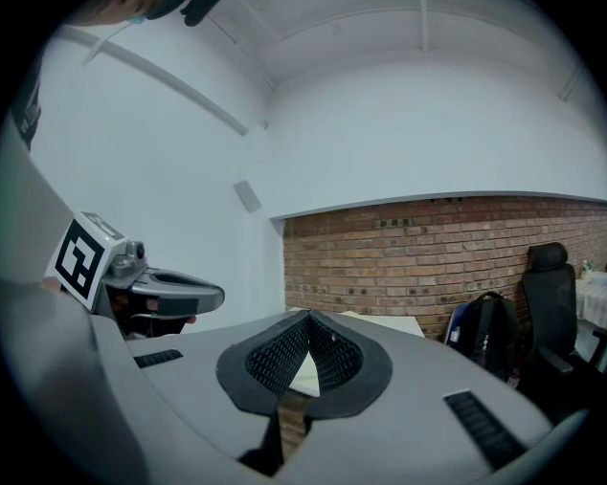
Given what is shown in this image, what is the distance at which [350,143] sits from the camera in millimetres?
771

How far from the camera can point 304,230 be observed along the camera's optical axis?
3.466 feet

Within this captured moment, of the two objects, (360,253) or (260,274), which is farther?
(260,274)

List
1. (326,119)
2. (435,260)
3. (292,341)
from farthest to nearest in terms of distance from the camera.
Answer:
(326,119)
(435,260)
(292,341)

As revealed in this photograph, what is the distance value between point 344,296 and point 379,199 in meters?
0.621

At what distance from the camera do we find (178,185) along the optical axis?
0.611 m

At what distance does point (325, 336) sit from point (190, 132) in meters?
1.165

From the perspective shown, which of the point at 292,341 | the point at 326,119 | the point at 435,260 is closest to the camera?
the point at 292,341

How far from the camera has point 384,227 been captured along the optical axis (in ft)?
2.621

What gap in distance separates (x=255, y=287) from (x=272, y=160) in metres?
0.981

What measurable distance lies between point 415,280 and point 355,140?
0.920 metres

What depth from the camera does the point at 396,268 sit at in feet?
2.452

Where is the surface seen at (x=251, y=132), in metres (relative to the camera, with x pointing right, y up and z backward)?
(-0.429, 0.898, -0.975)

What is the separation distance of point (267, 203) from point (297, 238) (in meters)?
0.342

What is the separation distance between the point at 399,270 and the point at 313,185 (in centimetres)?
73.4

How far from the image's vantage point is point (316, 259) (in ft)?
3.268

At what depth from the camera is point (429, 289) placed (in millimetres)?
643

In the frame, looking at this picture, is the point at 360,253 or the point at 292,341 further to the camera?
the point at 360,253

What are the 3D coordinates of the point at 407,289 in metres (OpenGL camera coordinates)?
(0.599, -0.273, -0.706)

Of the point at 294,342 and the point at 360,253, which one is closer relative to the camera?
the point at 294,342

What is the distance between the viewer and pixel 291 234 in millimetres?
1110

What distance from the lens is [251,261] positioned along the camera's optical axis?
98.8 cm

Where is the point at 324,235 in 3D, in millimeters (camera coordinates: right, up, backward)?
(141, 46, -982)
